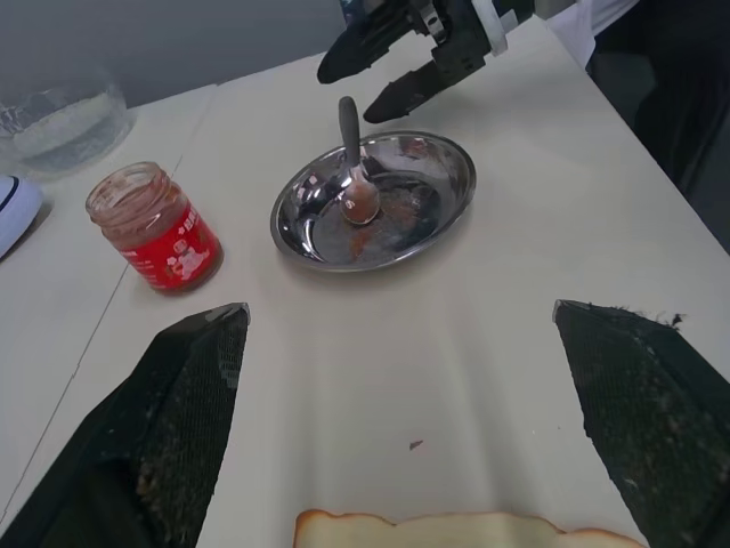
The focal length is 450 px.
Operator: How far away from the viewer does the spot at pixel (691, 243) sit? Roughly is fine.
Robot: Depth: 10 in.
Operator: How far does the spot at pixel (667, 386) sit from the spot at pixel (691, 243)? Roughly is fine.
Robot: About 9 in, straight-line.
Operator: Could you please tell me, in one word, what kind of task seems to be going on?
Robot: Spreading
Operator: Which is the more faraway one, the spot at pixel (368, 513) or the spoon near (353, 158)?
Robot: Farther: the spoon near (353, 158)
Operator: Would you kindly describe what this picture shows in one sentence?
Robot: A gripper's dark jaws frame a white table with a slice of bread at the bottom edge, an open jar with a red label, and a shiny metal dish holding a spoon, while another dark gripper reaches in from the top.
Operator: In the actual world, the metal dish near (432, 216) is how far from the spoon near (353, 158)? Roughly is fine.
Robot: My estimate is 3 in.
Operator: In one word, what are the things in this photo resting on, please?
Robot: Table
